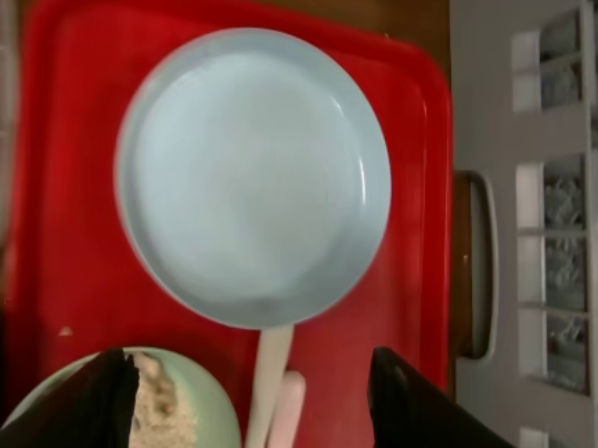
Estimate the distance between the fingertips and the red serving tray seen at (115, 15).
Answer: 23.9 centimetres
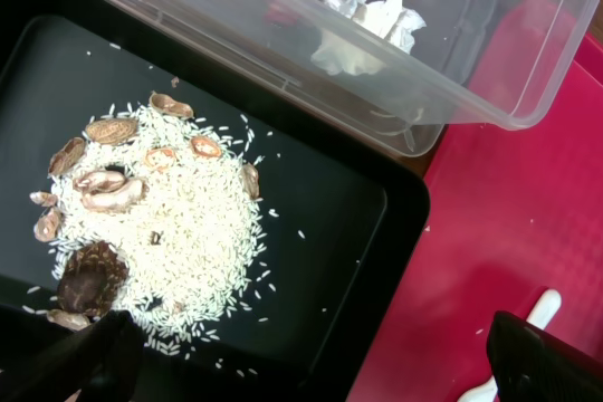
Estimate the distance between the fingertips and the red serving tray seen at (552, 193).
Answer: 30.8 centimetres
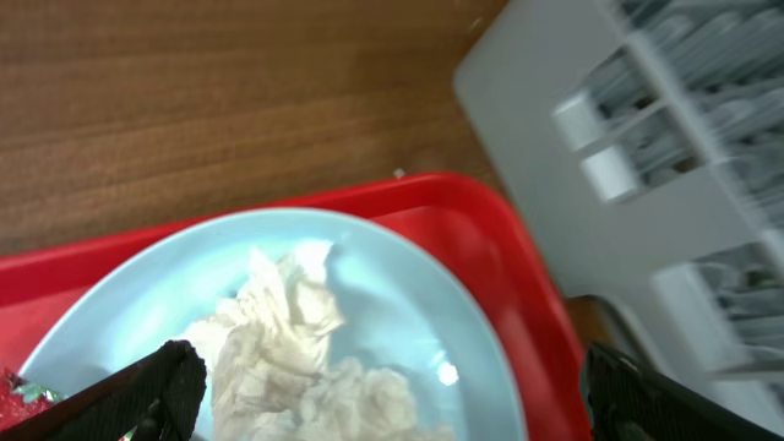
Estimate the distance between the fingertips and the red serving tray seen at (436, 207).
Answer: 13.2 centimetres
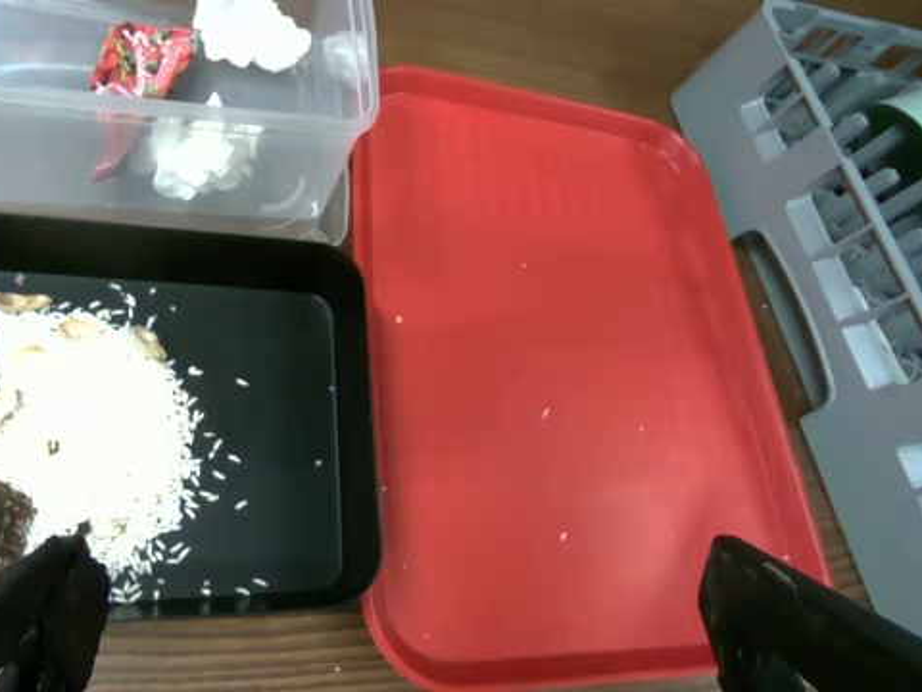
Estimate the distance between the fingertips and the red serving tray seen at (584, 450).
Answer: 30.9 centimetres
